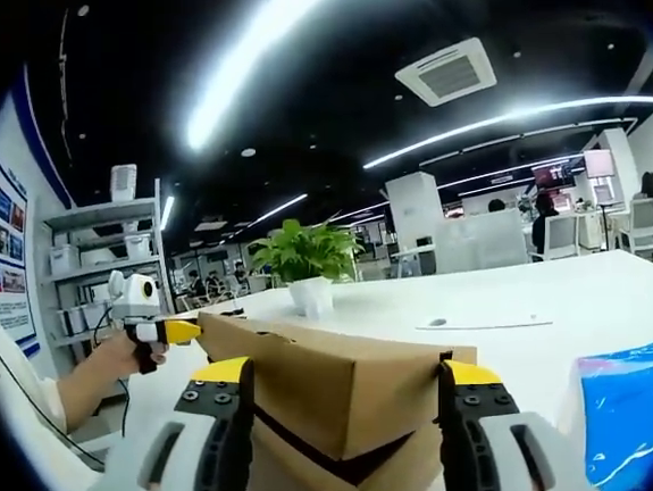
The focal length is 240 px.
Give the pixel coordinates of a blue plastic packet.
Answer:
(631,394)

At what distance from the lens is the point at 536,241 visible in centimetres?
163.4

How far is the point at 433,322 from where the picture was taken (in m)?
0.472

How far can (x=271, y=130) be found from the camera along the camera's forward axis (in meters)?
2.771

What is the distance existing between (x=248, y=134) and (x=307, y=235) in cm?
259.2

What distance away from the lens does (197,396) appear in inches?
2.61

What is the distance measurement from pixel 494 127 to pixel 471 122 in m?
0.903

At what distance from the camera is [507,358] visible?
0.777 feet

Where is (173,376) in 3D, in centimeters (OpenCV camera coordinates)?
(-34.5, 28.2, 38.7)

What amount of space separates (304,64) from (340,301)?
209.6 centimetres

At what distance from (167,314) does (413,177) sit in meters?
5.253

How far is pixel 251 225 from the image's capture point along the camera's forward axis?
5.639m

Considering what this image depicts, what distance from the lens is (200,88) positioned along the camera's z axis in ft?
5.491

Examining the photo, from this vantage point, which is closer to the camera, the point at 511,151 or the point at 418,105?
the point at 418,105

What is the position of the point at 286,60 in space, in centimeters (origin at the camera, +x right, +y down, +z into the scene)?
(-38.2, -167.2, 166.1)

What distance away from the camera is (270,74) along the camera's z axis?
179.9 cm

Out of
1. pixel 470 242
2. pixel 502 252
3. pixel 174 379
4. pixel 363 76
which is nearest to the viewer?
pixel 174 379

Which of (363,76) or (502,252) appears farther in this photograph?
(363,76)
